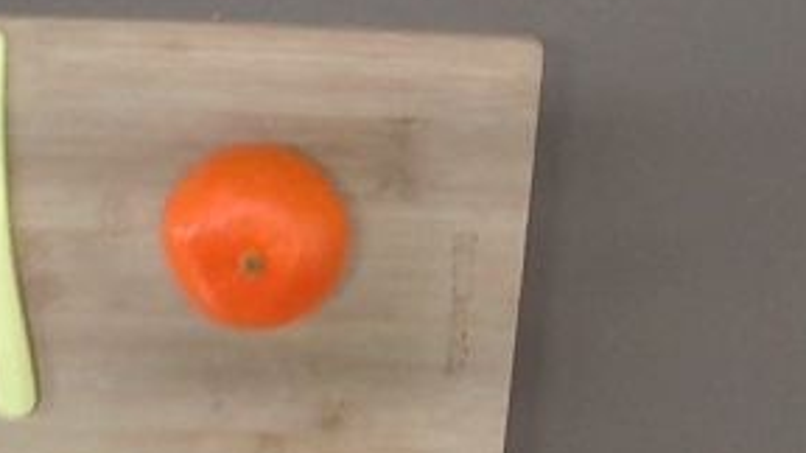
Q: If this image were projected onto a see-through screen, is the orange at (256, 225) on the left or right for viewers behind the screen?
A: right
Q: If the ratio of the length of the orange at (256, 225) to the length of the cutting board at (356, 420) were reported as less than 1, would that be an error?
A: no
